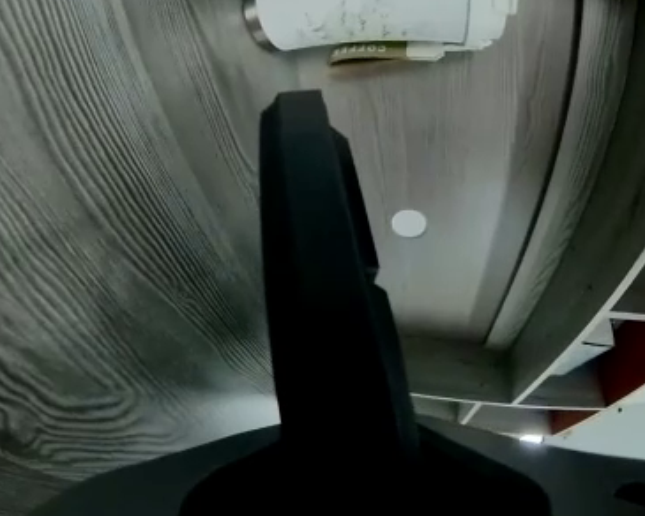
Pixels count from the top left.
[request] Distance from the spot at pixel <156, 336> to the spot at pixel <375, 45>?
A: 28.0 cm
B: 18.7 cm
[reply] A: 28.0 cm
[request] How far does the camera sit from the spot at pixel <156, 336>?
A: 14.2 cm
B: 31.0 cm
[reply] A: 14.2 cm
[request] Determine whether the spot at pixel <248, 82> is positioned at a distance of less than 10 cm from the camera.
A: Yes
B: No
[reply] B: No
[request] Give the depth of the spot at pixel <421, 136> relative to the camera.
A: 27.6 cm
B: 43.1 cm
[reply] A: 27.6 cm
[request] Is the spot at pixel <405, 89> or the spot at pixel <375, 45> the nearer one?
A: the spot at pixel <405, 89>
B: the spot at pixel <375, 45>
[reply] B: the spot at pixel <375, 45>
